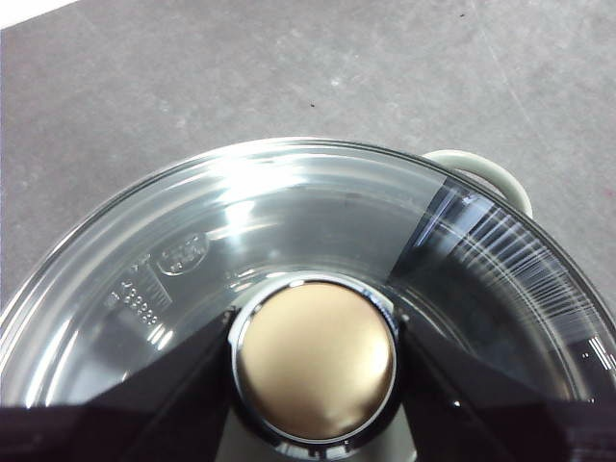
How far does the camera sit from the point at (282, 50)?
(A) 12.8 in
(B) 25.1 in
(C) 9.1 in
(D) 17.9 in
D
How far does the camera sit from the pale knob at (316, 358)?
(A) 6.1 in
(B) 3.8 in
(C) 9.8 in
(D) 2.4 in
B
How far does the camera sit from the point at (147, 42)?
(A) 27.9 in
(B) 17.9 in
B
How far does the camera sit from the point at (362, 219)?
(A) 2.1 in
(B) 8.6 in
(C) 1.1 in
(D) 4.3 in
B
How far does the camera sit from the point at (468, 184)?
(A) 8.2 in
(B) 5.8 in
A
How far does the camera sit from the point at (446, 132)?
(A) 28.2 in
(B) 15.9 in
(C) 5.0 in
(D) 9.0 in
B
